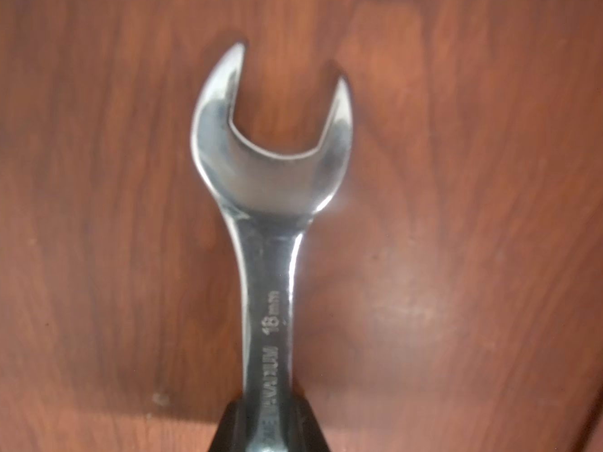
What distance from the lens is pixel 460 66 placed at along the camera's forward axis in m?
0.067

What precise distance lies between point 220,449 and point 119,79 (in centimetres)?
8.1

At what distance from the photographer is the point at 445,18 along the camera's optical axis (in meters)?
0.064

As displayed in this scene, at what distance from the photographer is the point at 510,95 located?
0.228 feet

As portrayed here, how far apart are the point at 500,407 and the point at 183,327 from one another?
9.8 centimetres

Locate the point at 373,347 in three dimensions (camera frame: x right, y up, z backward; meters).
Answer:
(0.020, -0.032, -0.088)

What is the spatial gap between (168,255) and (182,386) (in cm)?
4.1

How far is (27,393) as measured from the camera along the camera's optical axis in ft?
0.281

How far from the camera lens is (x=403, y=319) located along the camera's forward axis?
0.085m

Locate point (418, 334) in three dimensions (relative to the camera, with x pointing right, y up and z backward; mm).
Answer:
(32, -28, -87)

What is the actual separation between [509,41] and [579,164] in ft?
0.103

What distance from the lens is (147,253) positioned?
0.243 feet

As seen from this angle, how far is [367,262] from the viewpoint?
0.260ft

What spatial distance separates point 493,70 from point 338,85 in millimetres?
32

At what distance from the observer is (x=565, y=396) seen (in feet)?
0.321

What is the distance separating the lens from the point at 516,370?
93 mm

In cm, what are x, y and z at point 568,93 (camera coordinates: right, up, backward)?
(5.5, 2.6, -7.0)

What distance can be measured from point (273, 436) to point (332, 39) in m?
0.091
